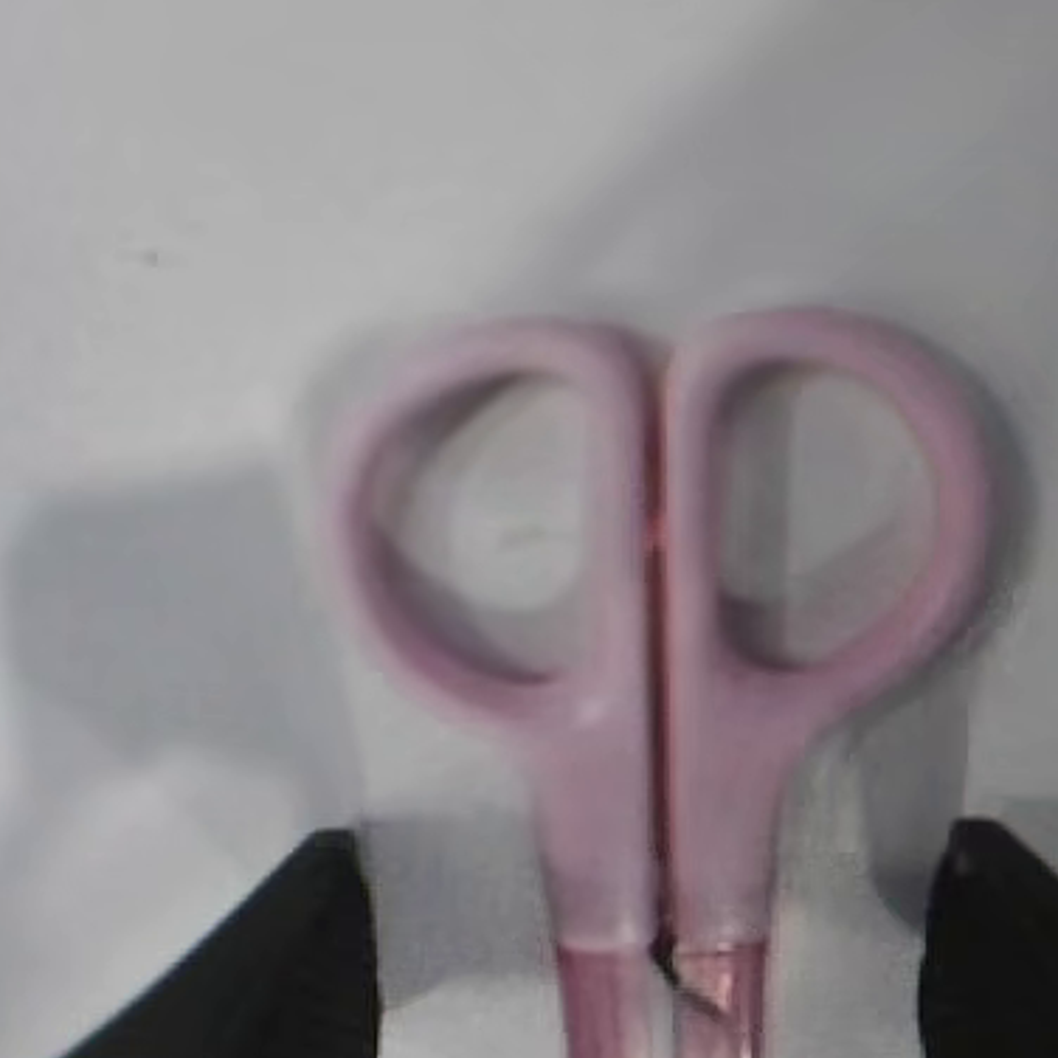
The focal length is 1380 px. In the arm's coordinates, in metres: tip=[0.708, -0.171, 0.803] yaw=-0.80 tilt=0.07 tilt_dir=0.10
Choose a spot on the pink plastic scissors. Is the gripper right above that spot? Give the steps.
Pink plastic scissors: pixel (662, 657)
Spot straight below the gripper: (645, 863)
Gap right in the picture ~ 0.001 m
Gap up in the picture ~ 0.018 m
Picture right, in the arm's axes = (cos(yaw), sin(yaw)) = (cos(-0.80), sin(-0.80)) = (0.697, -0.717)
Picture up, in the arm's axes = (-sin(yaw), cos(yaw)) = (0.717, 0.697)
Move = gap right * picture right + gap up * picture up = 0.001 * (0.697, -0.717) + 0.018 * (0.717, 0.697) = (0.014, 0.012) m
Goal = tip + move = (0.708, -0.171) + (0.014, 0.012) = (0.722, -0.159) m
Distance to move = sqrt(0.014**2 + 0.012**2) = 0.018 m
Lined up (within 0.02 m)? 0.018 < 0.02, so yes
